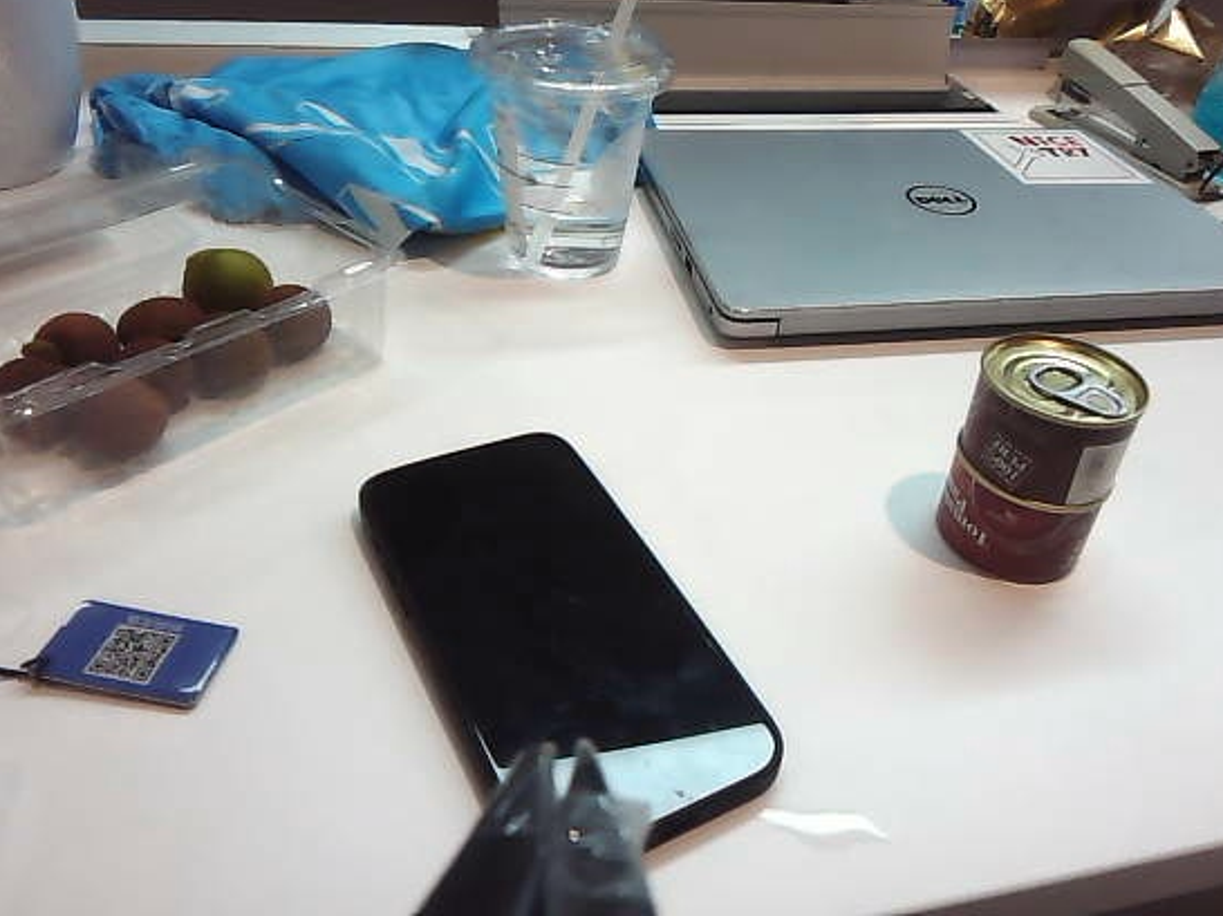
How wide do my fingers need to spread to hold the black phone in cm?
Answer:
Roughly 8.4 centimeters.
